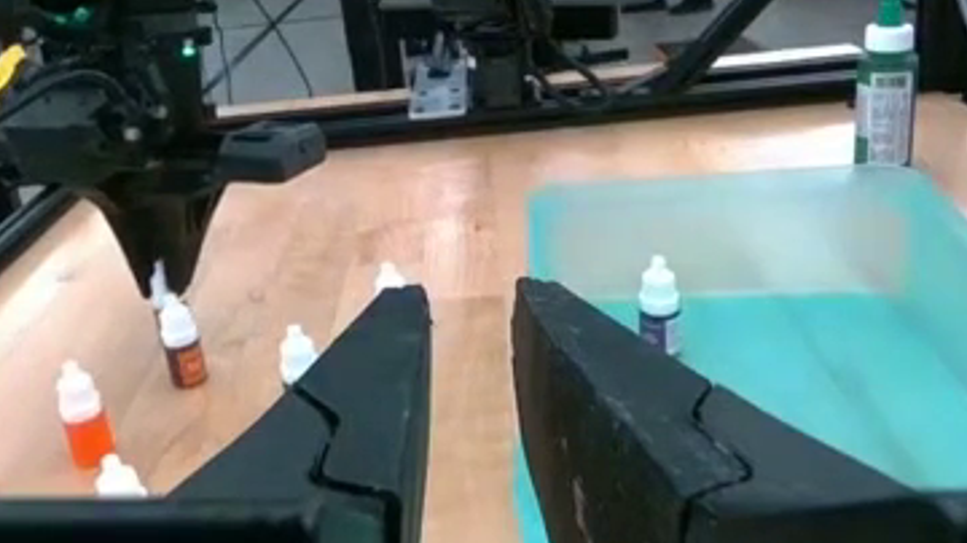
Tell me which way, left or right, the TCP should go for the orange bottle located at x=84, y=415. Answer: left
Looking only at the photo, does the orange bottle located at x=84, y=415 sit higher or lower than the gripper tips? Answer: lower
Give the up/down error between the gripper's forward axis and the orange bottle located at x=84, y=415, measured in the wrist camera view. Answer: down by 186 mm
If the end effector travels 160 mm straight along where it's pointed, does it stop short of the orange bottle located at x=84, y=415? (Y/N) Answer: Y
